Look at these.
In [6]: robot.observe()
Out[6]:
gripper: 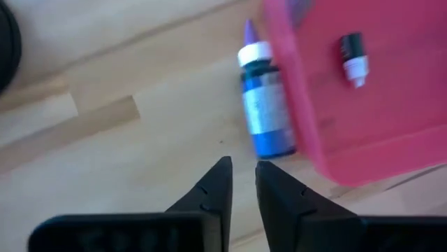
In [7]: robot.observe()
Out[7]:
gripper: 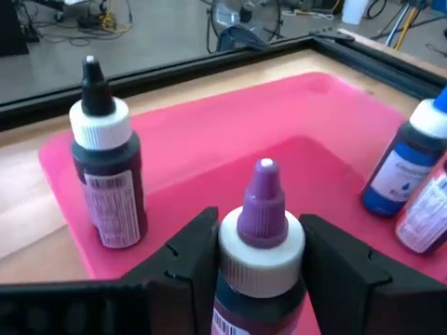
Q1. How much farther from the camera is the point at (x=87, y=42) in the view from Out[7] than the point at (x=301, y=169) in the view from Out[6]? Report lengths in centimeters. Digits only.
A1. 184.0

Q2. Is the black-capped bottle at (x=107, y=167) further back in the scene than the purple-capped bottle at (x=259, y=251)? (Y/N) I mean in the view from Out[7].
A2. Y.

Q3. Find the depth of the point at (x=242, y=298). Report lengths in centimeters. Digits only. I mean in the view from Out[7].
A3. 9.1

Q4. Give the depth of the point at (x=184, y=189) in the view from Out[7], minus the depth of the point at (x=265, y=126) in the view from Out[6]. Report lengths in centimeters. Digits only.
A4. 6.4

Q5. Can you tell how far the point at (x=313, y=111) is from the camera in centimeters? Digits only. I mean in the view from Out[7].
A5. 37.3

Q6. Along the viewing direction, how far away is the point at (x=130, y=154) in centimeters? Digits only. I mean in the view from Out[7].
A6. 15.8

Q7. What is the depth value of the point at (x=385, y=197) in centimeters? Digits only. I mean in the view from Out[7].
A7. 23.5

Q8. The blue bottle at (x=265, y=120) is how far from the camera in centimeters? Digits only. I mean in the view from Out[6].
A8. 19.3

